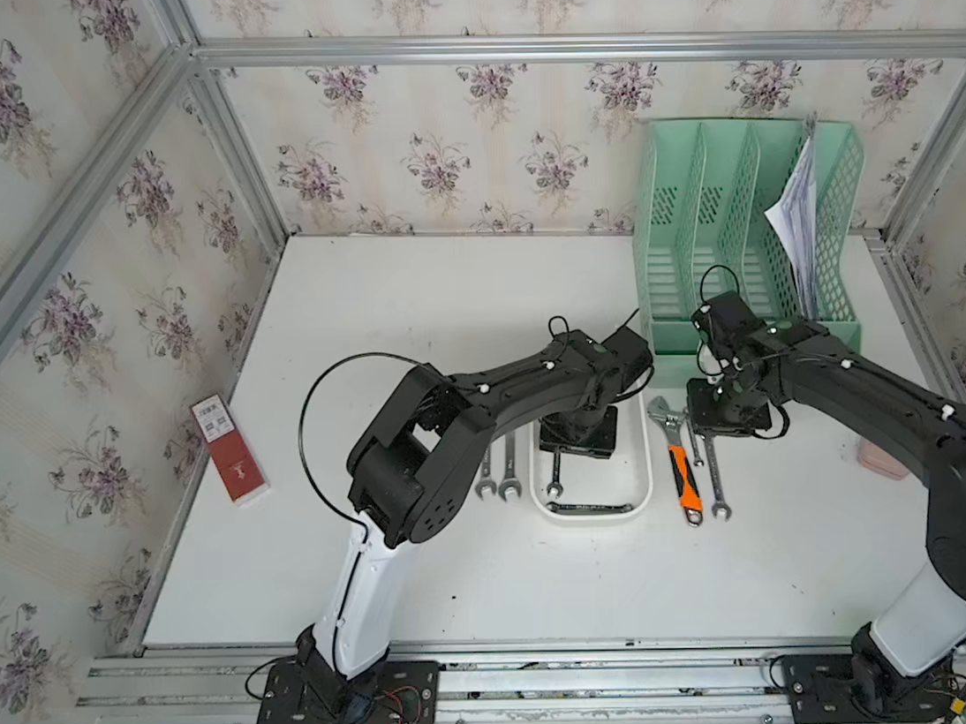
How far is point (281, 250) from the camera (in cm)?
122.4
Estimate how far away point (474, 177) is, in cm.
117.8
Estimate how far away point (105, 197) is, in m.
0.757
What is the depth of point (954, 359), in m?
1.114
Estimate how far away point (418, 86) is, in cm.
104.9
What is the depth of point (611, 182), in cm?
117.9
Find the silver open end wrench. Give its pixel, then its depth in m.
(720, 506), 0.894 m
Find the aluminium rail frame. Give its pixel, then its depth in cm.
(507, 712), 74.1 cm
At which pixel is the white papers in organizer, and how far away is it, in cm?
(794, 212), 88.3 cm
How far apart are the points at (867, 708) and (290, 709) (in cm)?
65.1
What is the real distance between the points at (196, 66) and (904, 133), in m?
1.134
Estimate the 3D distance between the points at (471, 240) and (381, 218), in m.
0.175
